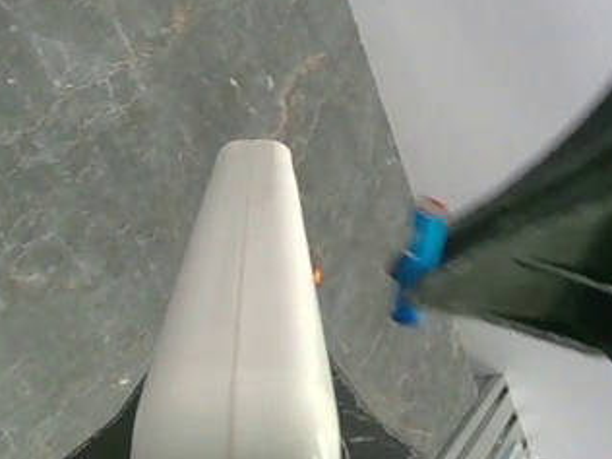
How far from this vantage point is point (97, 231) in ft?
1.354

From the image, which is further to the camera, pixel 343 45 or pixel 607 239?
pixel 343 45

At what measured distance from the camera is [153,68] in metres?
0.486

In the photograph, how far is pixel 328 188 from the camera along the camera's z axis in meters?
0.633

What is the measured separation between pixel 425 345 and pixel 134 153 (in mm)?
352

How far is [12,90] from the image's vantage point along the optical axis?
38.8cm

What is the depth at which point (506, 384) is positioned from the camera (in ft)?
2.772

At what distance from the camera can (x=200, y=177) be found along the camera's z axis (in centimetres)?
49.7

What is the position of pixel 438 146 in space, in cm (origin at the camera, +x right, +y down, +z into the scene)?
(12.5, -7.9, 81.1)

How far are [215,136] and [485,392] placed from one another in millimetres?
416

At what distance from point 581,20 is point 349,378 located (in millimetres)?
377

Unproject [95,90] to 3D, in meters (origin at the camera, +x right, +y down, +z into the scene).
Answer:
(-0.111, -0.073, 0.437)

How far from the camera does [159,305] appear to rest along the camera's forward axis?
1.440 ft

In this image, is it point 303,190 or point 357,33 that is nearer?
point 303,190

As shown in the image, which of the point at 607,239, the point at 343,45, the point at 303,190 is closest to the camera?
the point at 607,239

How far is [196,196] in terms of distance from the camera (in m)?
0.491

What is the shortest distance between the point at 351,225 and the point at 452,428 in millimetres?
207

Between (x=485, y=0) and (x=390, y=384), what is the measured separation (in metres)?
0.359

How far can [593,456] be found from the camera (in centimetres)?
82.2

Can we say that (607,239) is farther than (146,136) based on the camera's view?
No

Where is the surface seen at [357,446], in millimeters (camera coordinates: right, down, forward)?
(6, 26, 98)

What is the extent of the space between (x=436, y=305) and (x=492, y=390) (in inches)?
22.44

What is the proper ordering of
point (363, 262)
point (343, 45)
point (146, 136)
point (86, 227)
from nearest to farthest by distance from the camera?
point (86, 227)
point (146, 136)
point (363, 262)
point (343, 45)
